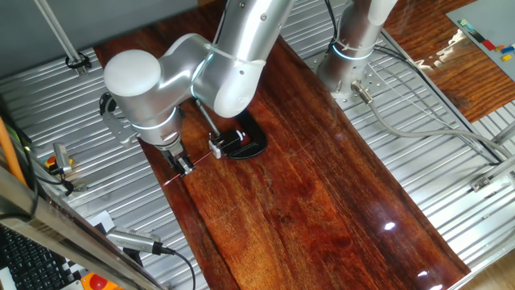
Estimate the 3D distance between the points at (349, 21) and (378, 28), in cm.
8.2
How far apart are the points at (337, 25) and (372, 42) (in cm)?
10.9
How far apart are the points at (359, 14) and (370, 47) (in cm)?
13.4
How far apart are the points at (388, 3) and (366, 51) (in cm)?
17.6
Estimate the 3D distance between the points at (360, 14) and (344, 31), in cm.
7.6
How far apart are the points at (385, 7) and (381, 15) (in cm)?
2.7
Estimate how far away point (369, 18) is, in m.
0.942
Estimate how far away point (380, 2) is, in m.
0.878
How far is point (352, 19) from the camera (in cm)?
97.4
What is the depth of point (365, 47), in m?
1.042
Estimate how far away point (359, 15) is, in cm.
95.1
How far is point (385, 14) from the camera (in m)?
0.944
